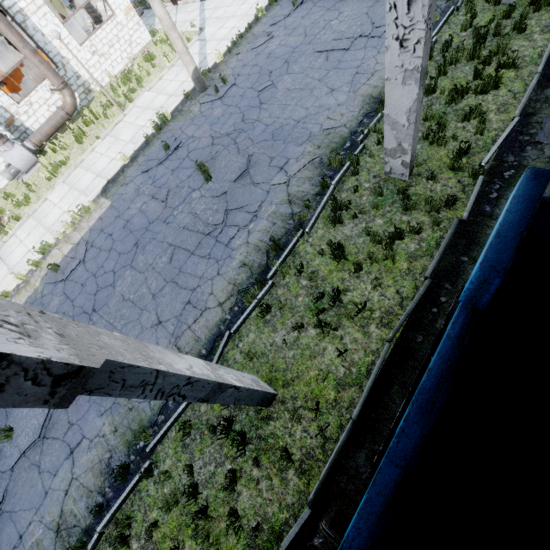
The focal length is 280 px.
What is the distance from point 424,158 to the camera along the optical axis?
6719 millimetres

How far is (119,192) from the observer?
34.7 feet

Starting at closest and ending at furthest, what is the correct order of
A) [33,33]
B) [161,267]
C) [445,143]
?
[445,143] → [161,267] → [33,33]

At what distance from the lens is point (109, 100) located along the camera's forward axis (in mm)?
14164

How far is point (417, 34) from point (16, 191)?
58.7 feet

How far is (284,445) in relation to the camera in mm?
5039

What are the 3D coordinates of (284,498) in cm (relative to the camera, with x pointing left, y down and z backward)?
(-15, 382, -469)

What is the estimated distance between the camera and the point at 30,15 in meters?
12.9

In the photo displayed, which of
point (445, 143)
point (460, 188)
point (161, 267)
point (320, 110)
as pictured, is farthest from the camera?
point (320, 110)

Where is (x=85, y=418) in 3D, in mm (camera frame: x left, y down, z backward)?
(4611, 3482, -6691)

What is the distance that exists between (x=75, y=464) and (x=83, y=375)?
6.66m

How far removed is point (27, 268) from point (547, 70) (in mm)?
16878

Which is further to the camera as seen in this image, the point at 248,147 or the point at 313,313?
the point at 248,147

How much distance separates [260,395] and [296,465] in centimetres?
141

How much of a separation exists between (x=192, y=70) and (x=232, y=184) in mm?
6345

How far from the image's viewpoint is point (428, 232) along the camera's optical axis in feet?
19.3

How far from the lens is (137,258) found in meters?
8.59

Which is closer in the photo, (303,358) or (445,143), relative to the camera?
(303,358)

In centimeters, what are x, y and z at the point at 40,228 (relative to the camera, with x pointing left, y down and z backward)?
(969, -194, -1138)

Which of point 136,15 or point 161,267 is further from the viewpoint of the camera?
point 136,15

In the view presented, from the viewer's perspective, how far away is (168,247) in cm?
834

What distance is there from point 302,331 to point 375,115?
257 inches

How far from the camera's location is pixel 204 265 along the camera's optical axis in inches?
298
